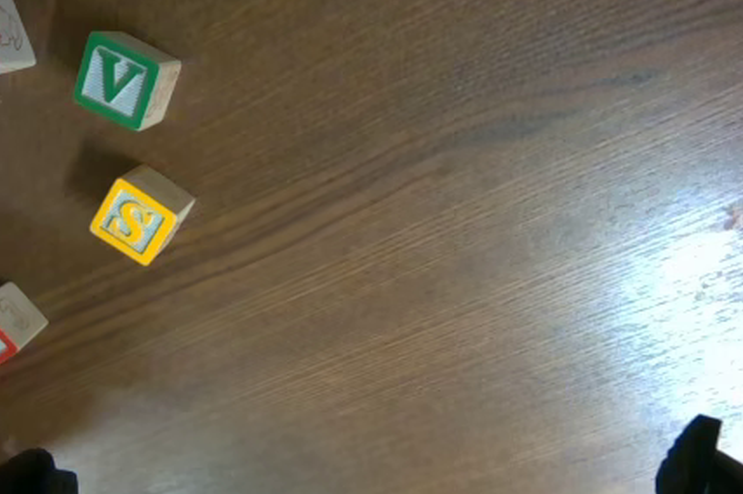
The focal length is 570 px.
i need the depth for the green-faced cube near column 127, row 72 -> Around 225 millimeters.
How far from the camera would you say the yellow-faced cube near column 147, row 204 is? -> Maybe 248 millimeters.
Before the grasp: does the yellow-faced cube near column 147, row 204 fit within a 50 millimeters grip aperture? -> yes
